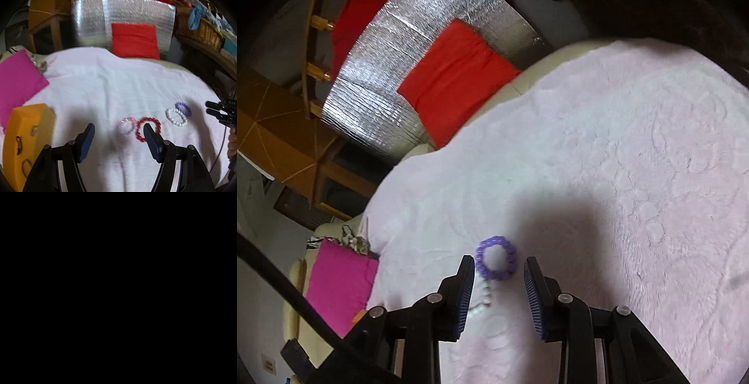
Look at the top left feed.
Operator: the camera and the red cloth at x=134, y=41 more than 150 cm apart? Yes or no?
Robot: no
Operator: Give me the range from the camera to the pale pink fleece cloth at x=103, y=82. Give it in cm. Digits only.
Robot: 33.1
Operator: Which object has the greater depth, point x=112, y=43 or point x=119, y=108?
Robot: point x=112, y=43
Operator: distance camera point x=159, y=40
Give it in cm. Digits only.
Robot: 69.4
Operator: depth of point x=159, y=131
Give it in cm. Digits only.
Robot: 19.2
